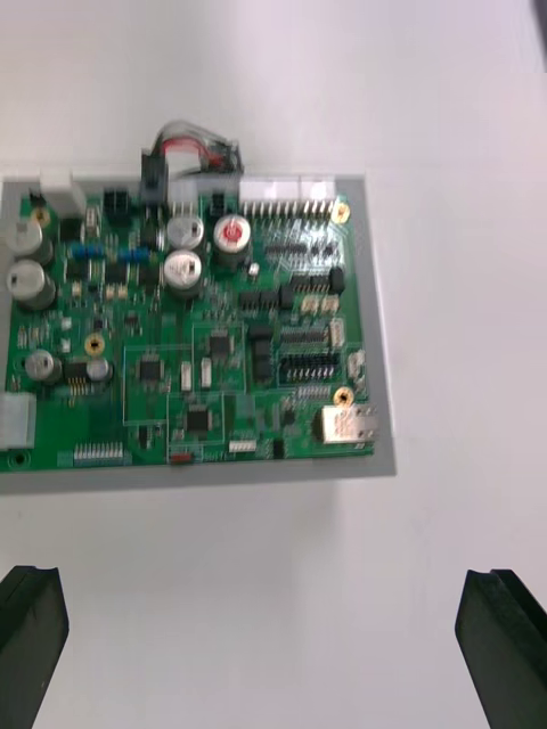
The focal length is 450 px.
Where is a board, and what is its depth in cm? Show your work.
Pixel: (284, 358)
Edge pixels: (180, 209), (189, 462)
Span in the image = √((189 - 180)² + (462 - 209)²) = 253 px
True span ≈ 12.6 cm
Depth = focal length · true span / span in the image = 450 · 12.6 / 253 = 22.4 cm
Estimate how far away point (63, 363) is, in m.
0.21
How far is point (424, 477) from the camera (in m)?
0.35
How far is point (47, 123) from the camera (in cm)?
41.1
